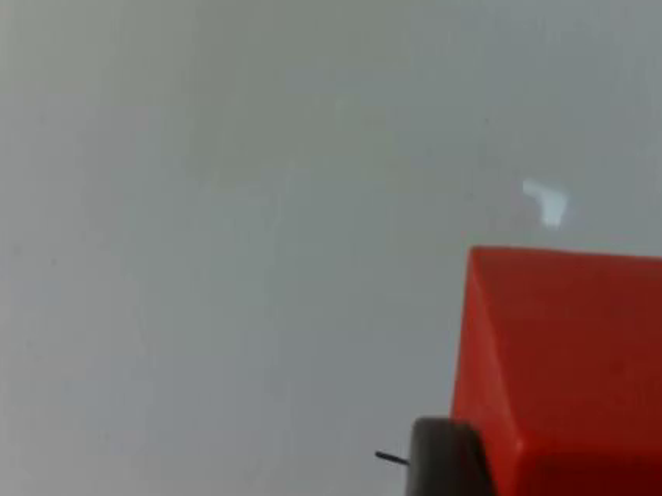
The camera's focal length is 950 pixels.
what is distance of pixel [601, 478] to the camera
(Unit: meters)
About 0.090 meters from the camera.

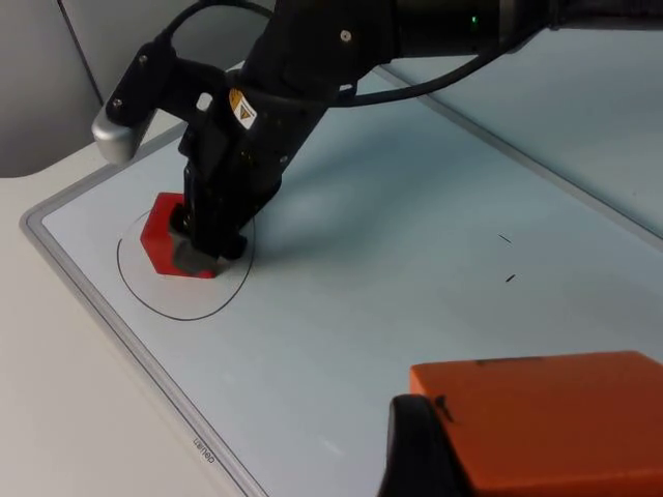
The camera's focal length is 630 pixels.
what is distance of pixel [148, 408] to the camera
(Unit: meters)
About 0.468 meters from the camera.

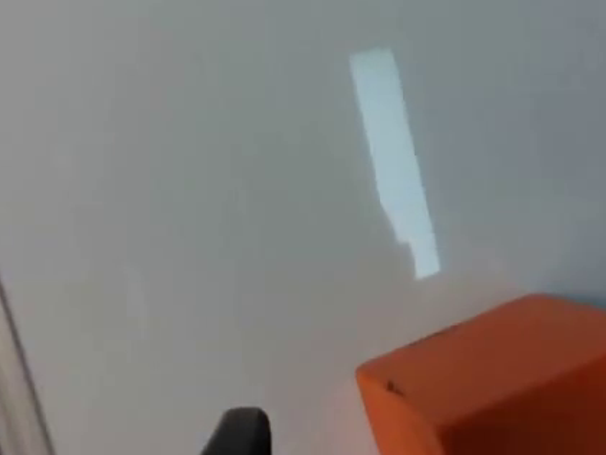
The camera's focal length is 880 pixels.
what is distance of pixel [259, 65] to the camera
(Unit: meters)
About 0.205 meters from the camera.

